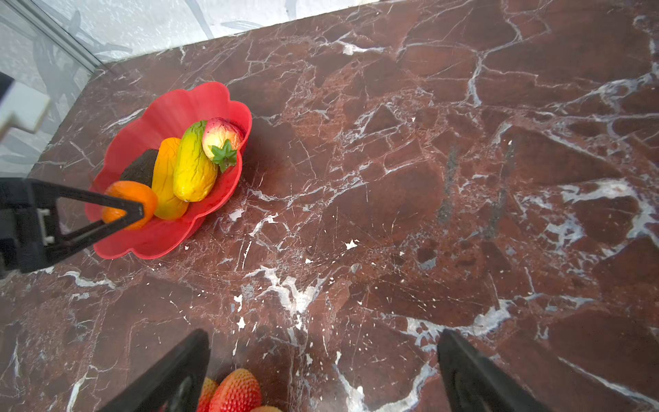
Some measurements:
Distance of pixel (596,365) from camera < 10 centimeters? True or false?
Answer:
false
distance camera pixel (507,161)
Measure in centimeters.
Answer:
~24 centimeters
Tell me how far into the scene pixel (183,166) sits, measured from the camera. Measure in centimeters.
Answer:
~29 centimeters
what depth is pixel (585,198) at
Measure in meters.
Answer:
~0.21 meters
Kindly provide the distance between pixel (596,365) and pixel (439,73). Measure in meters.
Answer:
~0.31 meters
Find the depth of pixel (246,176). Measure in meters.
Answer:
~0.33 meters
